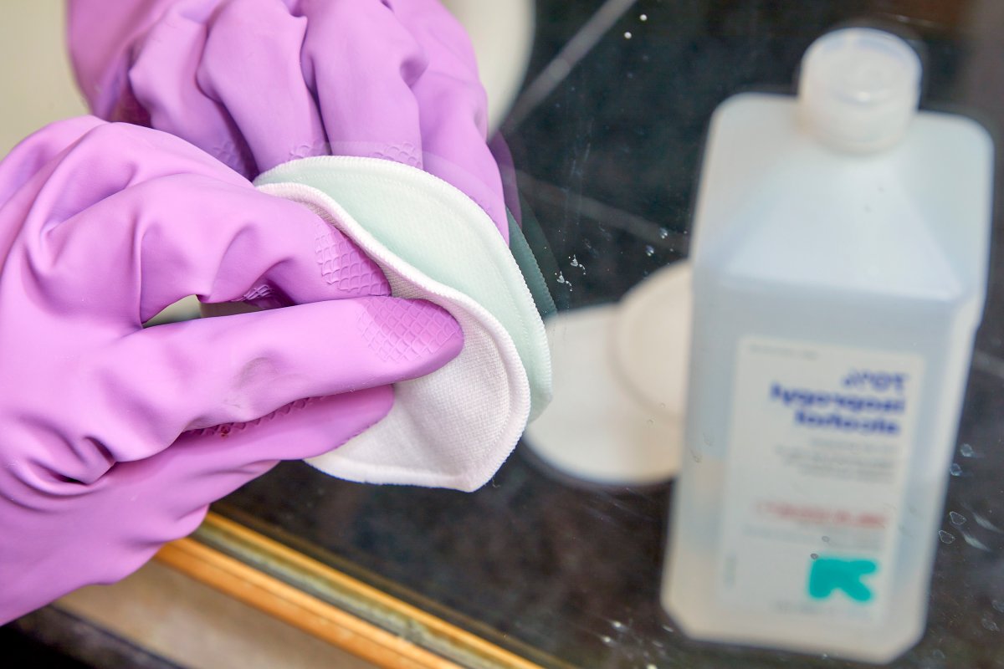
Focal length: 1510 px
- camera depth of the surface at x=927, y=250: 389 mm
- the white bottle cap at x=859, y=89 to the bottle label at x=815, y=477 straight line: 105 mm
- Euclidean the surface at x=927, y=250–the folded white cloth at x=453, y=280: 130 mm
- the white bottle cap depth from viewpoint: 390 mm
